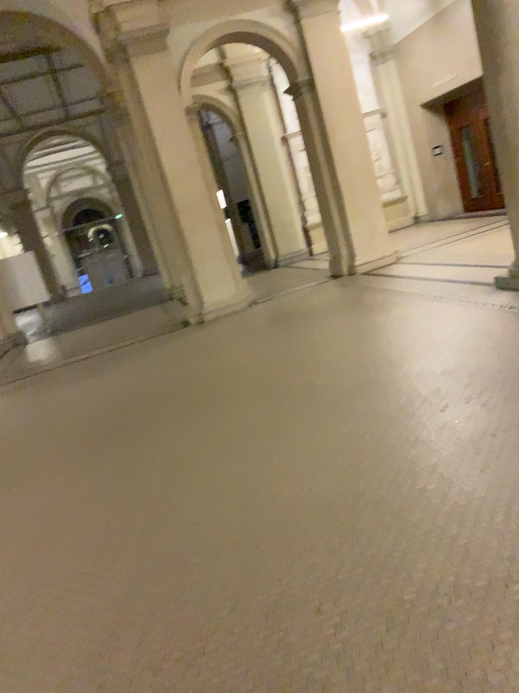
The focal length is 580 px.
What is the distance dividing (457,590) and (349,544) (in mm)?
522

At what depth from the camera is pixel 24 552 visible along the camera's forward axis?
3.17m

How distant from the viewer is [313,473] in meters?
3.12

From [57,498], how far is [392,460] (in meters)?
2.20

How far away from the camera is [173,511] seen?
10.3 feet

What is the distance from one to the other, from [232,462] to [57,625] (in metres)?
1.38

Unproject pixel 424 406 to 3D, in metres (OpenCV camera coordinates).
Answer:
(1.04, 0.42, 3.61)

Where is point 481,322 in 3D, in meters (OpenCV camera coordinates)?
(1.89, -0.14, 4.89)

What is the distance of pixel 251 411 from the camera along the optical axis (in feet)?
14.3

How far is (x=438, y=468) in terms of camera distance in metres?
2.82

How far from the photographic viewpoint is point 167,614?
7.53ft

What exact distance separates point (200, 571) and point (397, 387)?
2077mm

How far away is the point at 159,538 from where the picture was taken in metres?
2.90

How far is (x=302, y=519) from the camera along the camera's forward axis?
8.84ft

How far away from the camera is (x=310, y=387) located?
179 inches

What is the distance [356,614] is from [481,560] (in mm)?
502

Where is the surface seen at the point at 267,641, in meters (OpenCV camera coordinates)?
(0.03, 1.05, 1.99)
